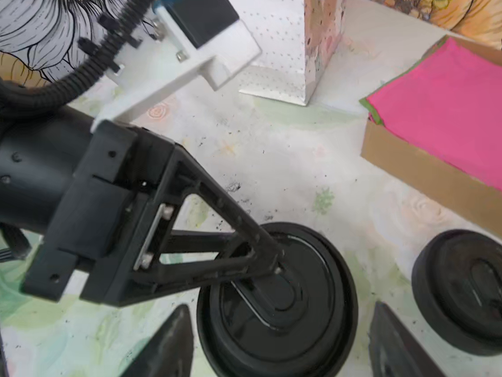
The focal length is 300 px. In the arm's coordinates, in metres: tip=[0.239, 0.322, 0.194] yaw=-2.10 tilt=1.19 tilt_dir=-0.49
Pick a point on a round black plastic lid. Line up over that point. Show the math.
Round black plastic lid: at (269, 362)
Going straight down, the gripper lands at: (294, 353)
Gap right in the image ~ -0.012 m
Gap up in the image ~ -0.003 m
Image right, in the arm's axes = (cos(yaw), sin(yaw)) = (cos(-2.10), sin(-2.10)) = (-0.505, -0.863)
Image up, in the arm's axes = (-sin(yaw), cos(yaw)) = (0.863, -0.505)
Move = gap right * image right + gap up * image up = -0.012 * (-0.505, -0.863) + (-0.003) * (0.863, -0.505) = (0.003, 0.012) m
Target = tip + move = (0.239, 0.322) + (0.003, 0.012) = (0.242, 0.334) m
Length of the move = sqrt(0.003**2 + 0.012**2) = 0.012 m
Already lined up (within 0.02 m)? 0.012 < 0.02, so yes
